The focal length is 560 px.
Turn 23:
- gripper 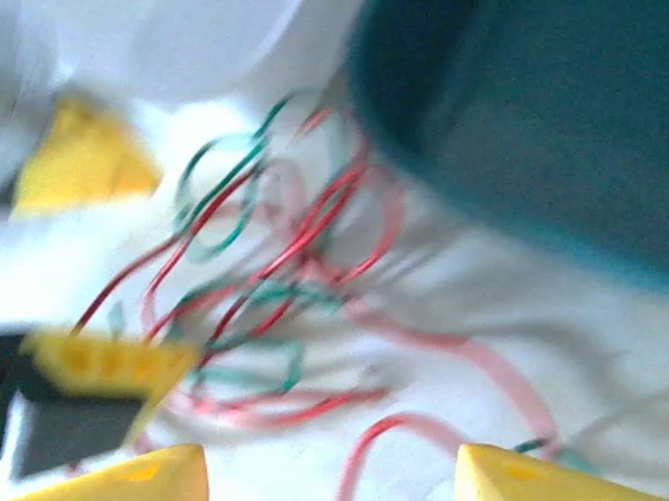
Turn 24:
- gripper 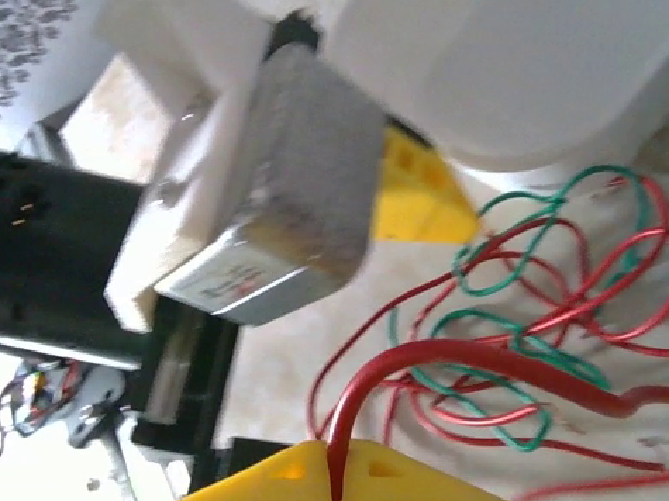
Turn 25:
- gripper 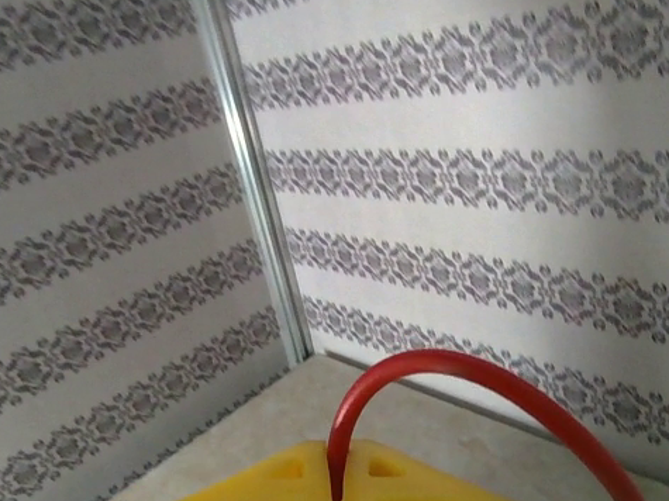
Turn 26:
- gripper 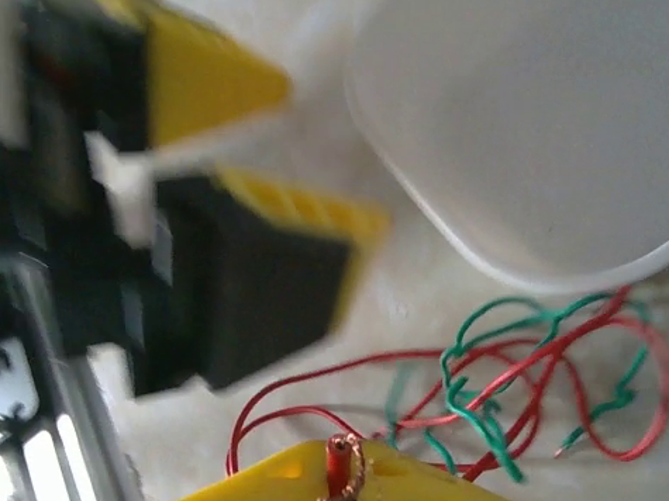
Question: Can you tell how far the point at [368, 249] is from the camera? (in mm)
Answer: 146 mm

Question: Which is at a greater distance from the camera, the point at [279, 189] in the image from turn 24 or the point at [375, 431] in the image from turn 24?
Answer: The point at [375, 431] in the image from turn 24

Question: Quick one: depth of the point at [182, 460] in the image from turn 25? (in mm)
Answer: 809 mm

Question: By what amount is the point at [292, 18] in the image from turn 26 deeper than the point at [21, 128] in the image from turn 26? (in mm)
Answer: 223 mm

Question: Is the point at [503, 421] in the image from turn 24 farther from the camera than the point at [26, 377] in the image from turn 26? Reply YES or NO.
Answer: NO

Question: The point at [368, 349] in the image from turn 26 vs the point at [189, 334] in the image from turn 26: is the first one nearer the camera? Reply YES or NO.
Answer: NO

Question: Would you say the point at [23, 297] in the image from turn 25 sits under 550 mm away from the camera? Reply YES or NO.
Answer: NO

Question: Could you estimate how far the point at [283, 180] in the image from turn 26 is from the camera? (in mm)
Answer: 323 mm

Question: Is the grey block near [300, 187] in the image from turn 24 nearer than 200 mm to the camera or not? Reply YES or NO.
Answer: YES

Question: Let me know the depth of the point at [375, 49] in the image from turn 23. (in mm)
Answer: 194 mm

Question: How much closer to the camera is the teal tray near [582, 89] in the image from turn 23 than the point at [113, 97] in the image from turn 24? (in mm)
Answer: 332 mm

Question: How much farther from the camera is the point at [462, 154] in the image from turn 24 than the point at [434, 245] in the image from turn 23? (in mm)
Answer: 74 mm

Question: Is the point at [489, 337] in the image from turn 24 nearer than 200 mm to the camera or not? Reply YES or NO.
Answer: NO

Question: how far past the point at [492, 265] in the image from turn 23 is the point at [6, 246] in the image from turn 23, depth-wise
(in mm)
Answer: 89 mm

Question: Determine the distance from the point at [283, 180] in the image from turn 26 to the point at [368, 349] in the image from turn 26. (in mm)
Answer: 113 mm

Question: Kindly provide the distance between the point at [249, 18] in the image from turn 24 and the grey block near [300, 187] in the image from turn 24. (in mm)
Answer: 48 mm

